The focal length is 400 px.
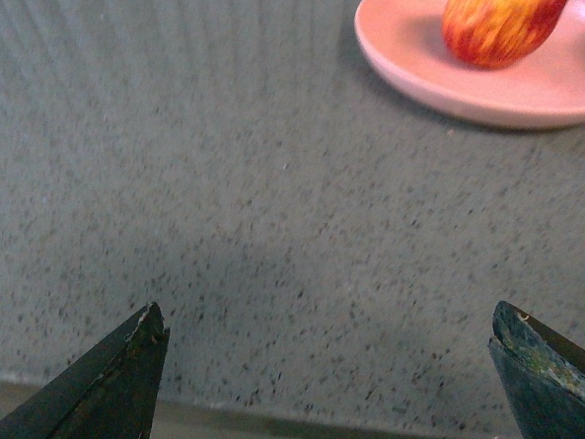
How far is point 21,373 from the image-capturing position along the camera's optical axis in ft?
0.494

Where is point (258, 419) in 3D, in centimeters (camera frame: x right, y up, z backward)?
(-1.2, -7.2, -13.9)

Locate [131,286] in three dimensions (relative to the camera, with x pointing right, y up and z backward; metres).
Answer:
(-0.072, -0.030, -0.174)

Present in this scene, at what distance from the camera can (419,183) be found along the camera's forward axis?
8.32 inches

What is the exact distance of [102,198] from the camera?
0.209 metres

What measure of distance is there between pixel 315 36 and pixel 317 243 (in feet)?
0.697

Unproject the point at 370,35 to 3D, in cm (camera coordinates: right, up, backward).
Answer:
(5.5, 13.1, -28.1)

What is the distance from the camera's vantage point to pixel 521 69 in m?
0.278

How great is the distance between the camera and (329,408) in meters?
0.141

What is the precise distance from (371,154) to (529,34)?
12.7cm

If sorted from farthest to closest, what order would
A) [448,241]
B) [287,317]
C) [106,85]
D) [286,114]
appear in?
[106,85] → [286,114] → [448,241] → [287,317]

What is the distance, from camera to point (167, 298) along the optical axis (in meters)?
0.170

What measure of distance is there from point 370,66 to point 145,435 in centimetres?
27.4

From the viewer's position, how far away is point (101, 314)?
16.6 centimetres

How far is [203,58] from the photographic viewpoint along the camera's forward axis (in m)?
0.304

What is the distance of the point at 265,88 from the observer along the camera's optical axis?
0.275 meters

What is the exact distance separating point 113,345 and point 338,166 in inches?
6.50

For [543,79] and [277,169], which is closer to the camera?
[277,169]

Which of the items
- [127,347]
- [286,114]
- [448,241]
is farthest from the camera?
[286,114]

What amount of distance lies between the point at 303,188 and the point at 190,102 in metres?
0.112

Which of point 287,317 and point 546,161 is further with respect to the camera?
point 546,161
